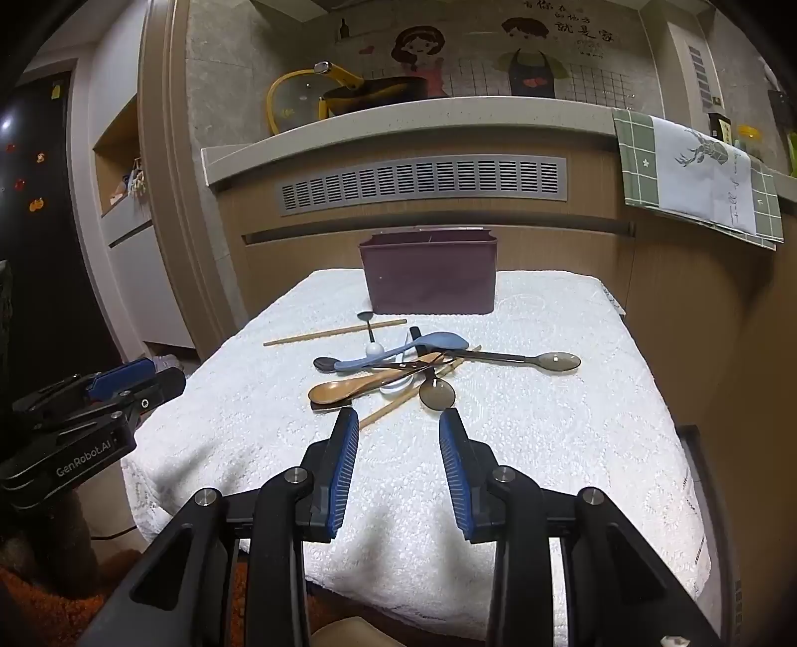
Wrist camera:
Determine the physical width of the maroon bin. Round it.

18cm wide.

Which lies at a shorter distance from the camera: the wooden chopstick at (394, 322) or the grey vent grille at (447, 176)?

Closer: the wooden chopstick

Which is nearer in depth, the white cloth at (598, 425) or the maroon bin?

The white cloth.

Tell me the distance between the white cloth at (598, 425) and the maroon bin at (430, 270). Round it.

That's roughly 28cm.

